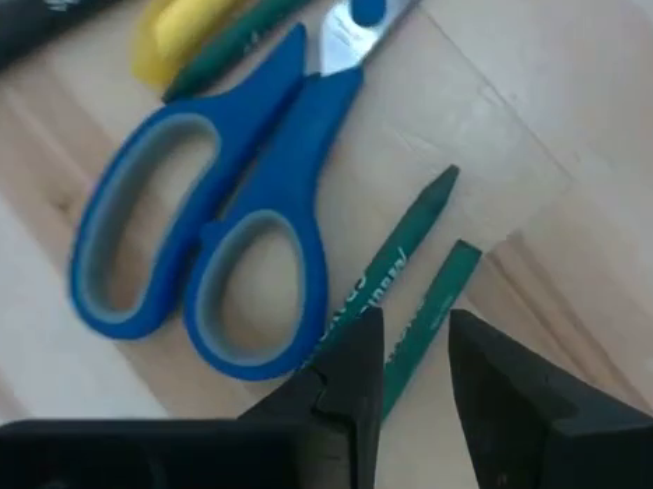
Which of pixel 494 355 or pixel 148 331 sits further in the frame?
pixel 148 331

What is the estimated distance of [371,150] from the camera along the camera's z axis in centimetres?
12.8

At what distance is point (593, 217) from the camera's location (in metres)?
0.116

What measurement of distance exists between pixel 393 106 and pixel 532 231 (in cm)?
5.2

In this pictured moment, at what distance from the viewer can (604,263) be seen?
0.378 feet

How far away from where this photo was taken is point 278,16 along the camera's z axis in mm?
131

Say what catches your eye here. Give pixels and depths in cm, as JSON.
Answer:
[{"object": "green pencils", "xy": [434, 305], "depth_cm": 12.2}]

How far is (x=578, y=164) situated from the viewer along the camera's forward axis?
0.117m

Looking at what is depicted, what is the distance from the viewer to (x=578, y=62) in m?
0.118

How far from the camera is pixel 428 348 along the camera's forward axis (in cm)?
12.4

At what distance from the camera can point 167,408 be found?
13.9 centimetres

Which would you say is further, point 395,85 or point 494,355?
point 395,85

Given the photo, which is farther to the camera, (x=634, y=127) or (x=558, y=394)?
(x=634, y=127)

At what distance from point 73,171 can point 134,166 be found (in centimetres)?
2.6

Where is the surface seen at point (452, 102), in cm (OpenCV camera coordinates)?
(3.5, -3.9, 12.4)

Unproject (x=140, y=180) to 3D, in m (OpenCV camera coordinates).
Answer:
(-0.054, -0.018, 0.139)

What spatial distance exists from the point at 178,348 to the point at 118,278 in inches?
1.10

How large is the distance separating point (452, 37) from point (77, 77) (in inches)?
4.43
